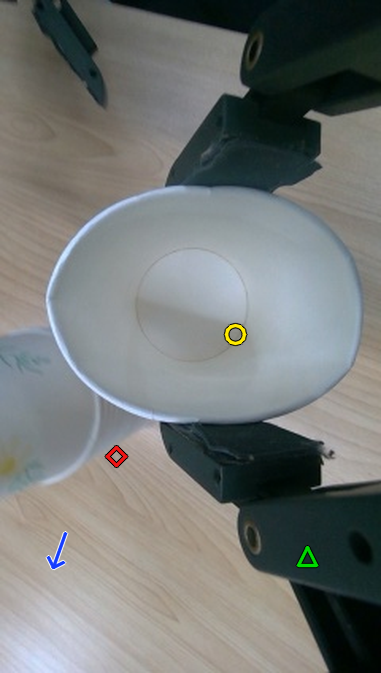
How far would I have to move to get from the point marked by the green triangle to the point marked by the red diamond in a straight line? about 22.2 cm
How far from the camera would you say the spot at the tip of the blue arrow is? about 27.2 cm
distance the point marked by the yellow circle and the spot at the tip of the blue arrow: about 27.3 cm
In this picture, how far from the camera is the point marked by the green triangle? about 5.4 cm
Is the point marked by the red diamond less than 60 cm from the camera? yes
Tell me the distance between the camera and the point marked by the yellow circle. about 11.3 cm
